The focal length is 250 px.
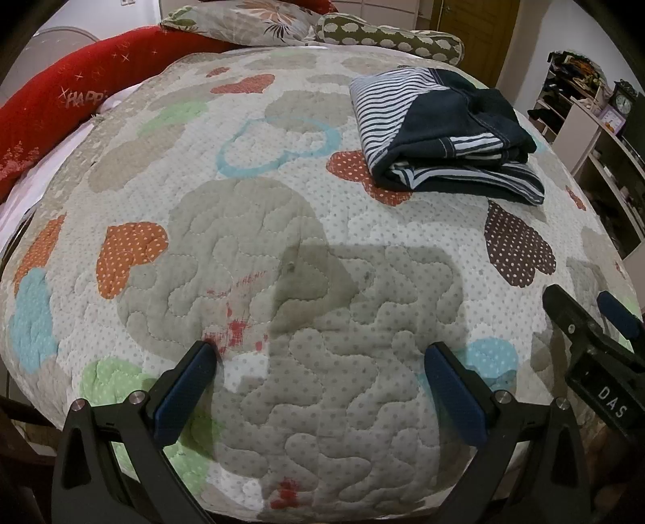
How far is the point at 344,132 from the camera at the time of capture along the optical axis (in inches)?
7.17

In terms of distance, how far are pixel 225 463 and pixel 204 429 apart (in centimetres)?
1.8

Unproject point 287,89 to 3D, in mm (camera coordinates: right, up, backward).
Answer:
(-40, 220, -239)

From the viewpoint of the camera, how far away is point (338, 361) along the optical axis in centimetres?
10.0

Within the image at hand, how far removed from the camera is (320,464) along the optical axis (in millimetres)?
81

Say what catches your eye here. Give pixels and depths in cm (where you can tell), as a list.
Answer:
- pants (440, 133): 12.5 cm
- quilted bed cover (250, 226): 13.1 cm
- long red bolster (52, 116)

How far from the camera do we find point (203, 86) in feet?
0.889

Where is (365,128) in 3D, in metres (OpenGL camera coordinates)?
(0.033, 0.104, -0.158)

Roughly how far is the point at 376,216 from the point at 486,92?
0.193 m

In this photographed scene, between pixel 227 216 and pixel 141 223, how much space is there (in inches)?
2.54

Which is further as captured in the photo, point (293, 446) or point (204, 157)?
point (204, 157)

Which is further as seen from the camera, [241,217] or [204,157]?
[204,157]

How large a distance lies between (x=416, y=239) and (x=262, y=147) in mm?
131

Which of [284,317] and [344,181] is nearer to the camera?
[284,317]

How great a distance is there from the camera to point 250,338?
4.04 inches

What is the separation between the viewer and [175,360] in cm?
9.5

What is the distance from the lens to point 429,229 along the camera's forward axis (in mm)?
135

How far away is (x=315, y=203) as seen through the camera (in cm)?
14.1
